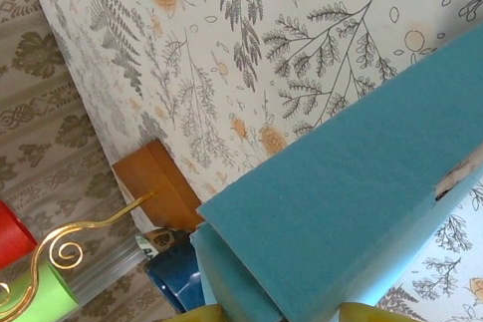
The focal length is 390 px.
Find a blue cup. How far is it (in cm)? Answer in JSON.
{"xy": [172, 270], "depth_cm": 45.6}
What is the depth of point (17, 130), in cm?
55.1
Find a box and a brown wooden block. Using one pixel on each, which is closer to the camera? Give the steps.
Box: pixel (314, 232), depth ≈ 8.0 cm
Brown wooden block: pixel (148, 170), depth ≈ 47.8 cm
Depths: 8.0 < 47.8
Closer: box
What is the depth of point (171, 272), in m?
0.454
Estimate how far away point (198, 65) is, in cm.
29.4
